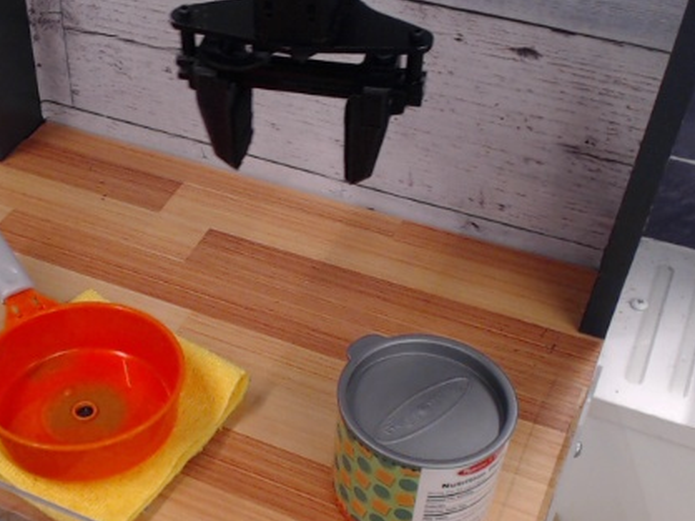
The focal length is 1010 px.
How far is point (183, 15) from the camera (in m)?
0.400
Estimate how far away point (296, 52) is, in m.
0.381
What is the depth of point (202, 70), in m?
0.402
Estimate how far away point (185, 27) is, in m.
0.396
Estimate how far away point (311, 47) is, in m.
0.380
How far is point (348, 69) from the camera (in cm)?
39.8
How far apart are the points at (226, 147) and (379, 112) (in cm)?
7.0
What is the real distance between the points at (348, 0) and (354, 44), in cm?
2.8
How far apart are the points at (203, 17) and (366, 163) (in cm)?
8.8
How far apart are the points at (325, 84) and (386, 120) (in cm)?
2.9
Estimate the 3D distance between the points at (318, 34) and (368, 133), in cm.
4.7
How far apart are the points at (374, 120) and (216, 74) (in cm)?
6.5
